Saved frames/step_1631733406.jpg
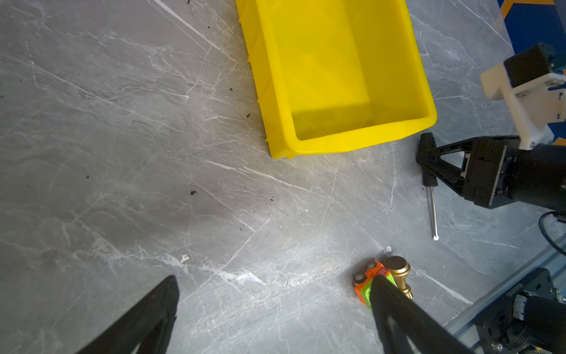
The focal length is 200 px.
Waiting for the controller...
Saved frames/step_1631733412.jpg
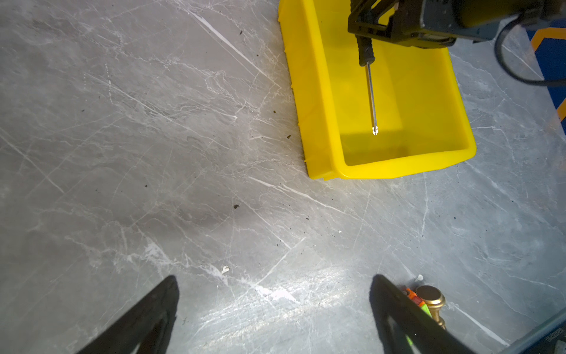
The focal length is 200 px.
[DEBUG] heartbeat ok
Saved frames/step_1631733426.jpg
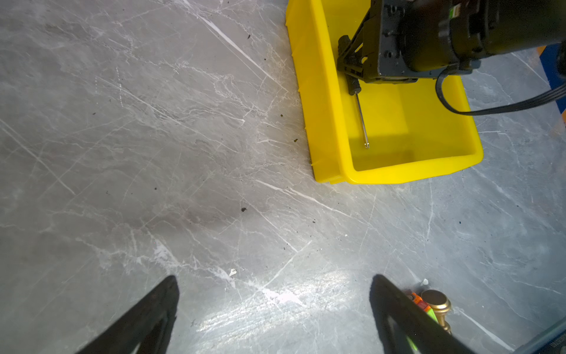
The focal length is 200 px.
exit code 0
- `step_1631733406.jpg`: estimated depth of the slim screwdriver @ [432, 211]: 293 millimetres
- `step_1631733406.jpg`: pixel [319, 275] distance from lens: 228 millimetres
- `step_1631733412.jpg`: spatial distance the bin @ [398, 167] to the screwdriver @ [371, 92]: 106 millimetres
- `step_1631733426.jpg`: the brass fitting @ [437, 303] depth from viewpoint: 229 millimetres
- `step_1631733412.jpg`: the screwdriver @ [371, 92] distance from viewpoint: 244 millimetres
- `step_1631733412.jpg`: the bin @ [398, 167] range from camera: 186 millimetres
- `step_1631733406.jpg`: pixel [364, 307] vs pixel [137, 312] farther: pixel [364, 307]
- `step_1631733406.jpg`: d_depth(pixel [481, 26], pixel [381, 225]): 129 millimetres
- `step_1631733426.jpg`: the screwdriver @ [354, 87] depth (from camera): 262 millimetres
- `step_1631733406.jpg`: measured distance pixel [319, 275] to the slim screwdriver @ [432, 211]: 202 millimetres
